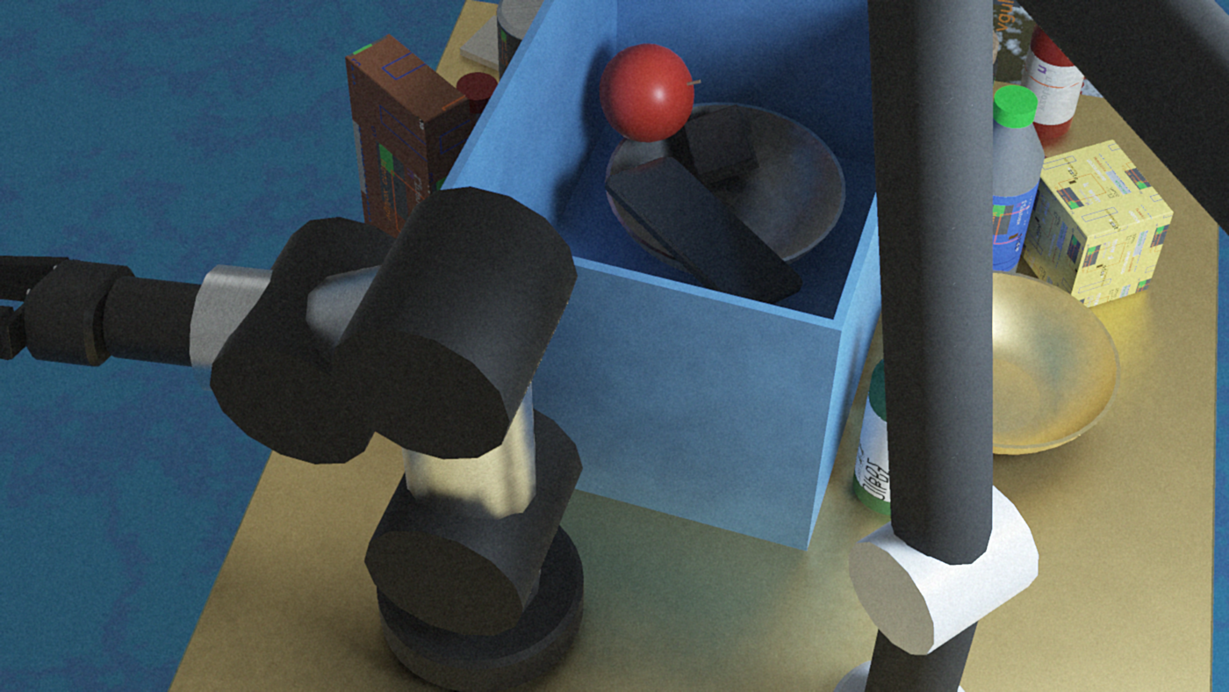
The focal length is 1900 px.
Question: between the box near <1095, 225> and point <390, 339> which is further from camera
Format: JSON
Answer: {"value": "box near <1095, 225>"}

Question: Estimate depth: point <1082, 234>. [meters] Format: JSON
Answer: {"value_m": 1.34}

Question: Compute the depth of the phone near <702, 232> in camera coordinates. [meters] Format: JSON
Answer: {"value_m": 1.34}

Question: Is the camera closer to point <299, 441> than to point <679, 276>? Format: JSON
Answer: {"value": true}

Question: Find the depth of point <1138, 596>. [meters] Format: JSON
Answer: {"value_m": 1.24}

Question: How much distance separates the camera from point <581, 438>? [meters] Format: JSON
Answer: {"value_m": 1.24}

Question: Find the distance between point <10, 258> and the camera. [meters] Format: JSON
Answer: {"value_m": 1.18}

